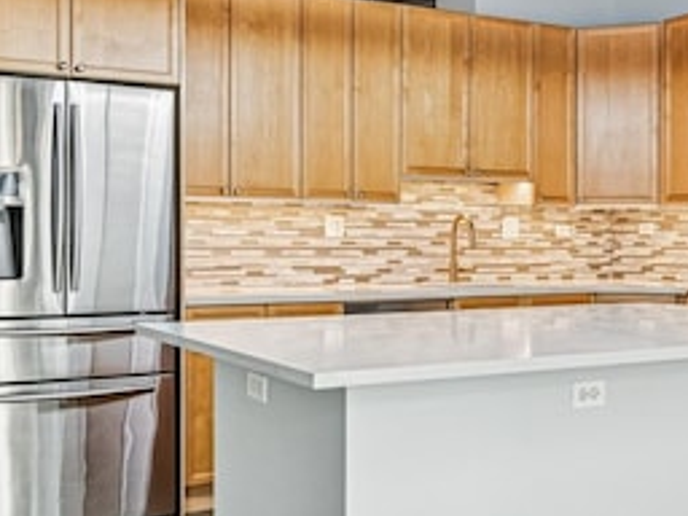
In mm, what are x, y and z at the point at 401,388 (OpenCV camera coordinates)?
(138, 319, 2420)

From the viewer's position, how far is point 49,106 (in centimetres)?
388

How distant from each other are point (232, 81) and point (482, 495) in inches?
113

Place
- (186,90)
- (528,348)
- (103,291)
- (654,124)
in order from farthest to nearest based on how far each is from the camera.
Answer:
(654,124) → (186,90) → (103,291) → (528,348)

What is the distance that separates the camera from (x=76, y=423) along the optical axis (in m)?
3.96

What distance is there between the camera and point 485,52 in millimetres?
5647

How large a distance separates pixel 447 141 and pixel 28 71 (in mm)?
2494

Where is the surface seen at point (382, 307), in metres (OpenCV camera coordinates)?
(0.19, 0.26, 5.11)

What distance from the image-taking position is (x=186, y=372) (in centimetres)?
437

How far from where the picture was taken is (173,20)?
13.8ft

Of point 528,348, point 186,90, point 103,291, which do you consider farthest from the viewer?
point 186,90

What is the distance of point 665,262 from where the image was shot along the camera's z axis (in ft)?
20.2

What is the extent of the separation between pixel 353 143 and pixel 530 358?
9.91ft

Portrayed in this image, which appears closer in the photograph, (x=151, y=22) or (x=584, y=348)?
(x=584, y=348)

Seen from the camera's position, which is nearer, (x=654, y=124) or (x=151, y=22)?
(x=151, y=22)

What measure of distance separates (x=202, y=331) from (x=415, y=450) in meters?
0.74

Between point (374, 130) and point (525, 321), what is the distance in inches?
86.5

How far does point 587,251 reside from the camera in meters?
6.43

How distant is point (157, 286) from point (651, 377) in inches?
83.9

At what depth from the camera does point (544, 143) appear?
5.86m

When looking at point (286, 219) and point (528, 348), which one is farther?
point (286, 219)

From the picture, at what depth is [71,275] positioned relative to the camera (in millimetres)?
3939

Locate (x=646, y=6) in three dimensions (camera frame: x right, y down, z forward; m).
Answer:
(1.89, -1.58, 6.26)
